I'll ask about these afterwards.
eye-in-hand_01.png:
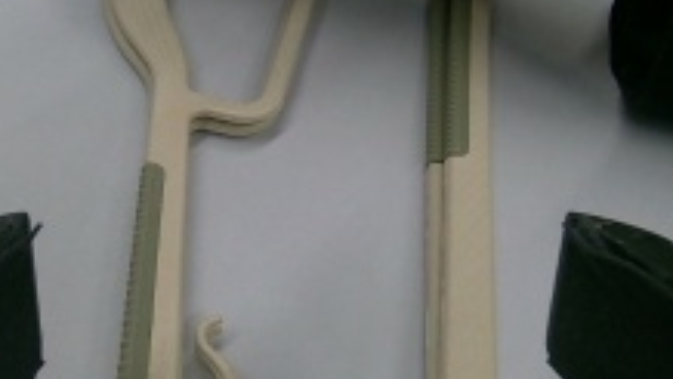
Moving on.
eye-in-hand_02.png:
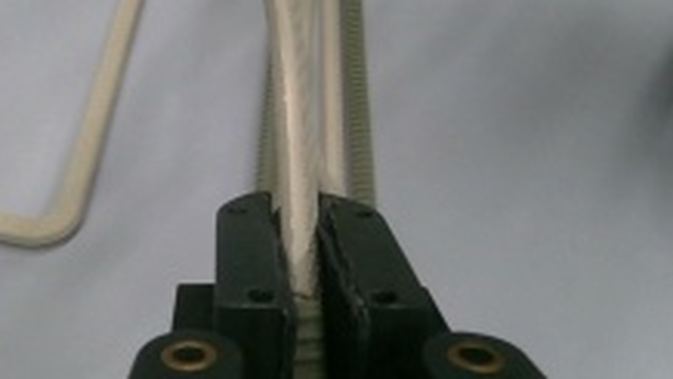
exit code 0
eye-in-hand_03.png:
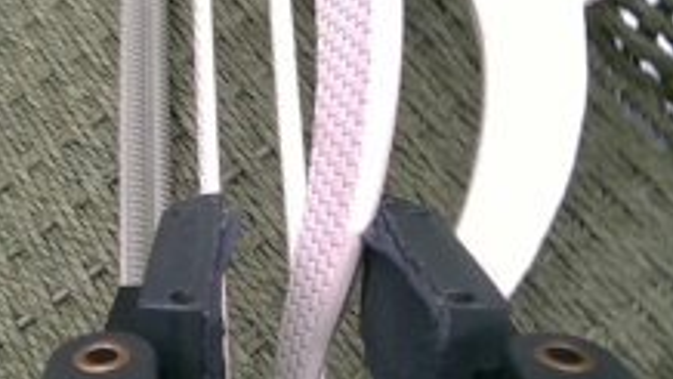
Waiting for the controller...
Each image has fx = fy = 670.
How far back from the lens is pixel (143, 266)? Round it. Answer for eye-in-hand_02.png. About 6 inches
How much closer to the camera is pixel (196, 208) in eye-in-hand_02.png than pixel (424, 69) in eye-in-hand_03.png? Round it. 2 inches
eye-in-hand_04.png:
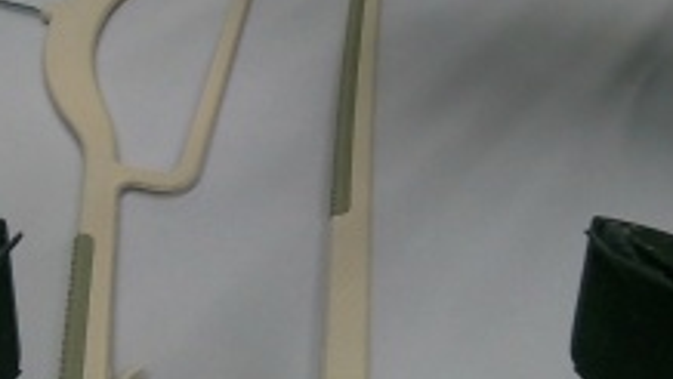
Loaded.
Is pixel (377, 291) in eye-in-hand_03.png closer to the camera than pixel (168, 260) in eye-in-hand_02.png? Yes
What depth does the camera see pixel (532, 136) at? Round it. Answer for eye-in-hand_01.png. About 8 inches
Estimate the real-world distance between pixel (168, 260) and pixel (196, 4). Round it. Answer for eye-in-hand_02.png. About 4 inches
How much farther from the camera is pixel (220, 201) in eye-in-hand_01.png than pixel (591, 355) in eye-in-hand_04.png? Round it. 3 inches
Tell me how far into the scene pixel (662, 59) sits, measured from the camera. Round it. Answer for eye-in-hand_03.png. About 8 inches
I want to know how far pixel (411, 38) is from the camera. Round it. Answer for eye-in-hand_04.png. About 11 inches
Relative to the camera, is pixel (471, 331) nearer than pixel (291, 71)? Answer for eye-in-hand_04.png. Yes
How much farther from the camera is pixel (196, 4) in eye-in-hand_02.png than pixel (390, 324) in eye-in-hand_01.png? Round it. 2 inches
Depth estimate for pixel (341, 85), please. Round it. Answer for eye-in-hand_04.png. About 10 inches
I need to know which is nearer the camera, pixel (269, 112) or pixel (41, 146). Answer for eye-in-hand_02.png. Pixel (41, 146)
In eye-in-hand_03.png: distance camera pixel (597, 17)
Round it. About 8 inches
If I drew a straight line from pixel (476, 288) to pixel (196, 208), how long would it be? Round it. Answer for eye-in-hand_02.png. About 3 inches
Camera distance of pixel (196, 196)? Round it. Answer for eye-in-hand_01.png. About 6 inches
